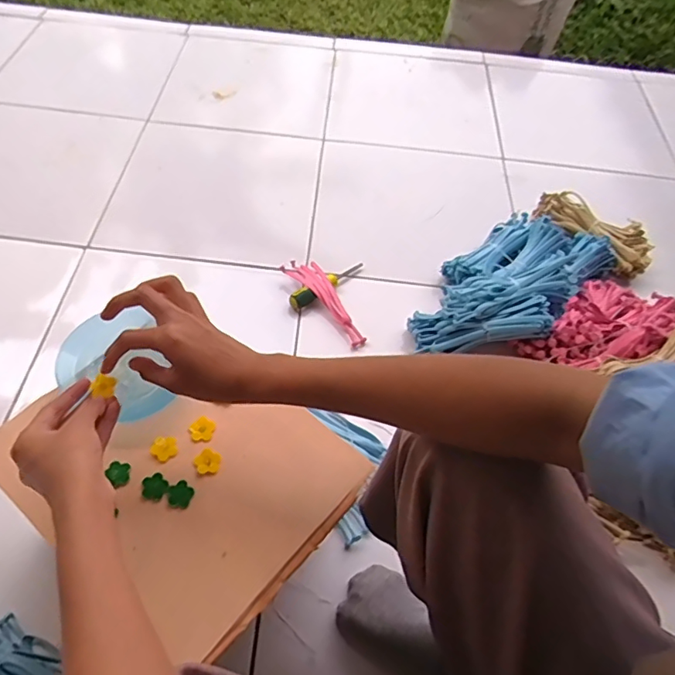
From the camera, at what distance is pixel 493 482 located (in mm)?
357

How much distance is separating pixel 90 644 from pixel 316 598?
0.439 m

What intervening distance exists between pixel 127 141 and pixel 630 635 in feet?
3.827

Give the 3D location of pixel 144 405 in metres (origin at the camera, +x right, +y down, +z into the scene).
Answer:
(-0.187, 0.065, 0.497)

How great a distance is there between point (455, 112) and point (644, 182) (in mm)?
413

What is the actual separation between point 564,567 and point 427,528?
87mm

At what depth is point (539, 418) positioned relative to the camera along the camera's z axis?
32.1cm

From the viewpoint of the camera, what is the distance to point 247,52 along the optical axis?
4.156ft

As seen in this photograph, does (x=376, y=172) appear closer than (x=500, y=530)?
No

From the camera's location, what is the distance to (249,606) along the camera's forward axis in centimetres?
41.8

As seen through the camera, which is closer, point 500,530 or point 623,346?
point 500,530

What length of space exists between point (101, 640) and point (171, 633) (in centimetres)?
16.2

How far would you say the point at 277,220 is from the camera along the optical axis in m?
2.051

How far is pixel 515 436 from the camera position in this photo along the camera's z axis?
335 millimetres

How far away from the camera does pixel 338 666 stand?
0.607 m

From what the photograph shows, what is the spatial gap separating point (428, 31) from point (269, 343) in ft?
5.152

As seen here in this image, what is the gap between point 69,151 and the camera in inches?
41.78

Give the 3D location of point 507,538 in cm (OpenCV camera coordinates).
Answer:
(11.0, 13.2, 36.1)

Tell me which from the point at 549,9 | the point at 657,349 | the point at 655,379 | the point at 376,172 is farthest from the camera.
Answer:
the point at 549,9

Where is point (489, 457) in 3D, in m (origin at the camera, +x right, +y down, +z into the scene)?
(0.098, 0.078, 0.357)

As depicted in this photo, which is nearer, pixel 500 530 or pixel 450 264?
pixel 500 530

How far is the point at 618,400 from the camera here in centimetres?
28.8

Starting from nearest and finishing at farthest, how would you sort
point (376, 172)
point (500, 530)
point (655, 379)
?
point (655, 379) < point (500, 530) < point (376, 172)
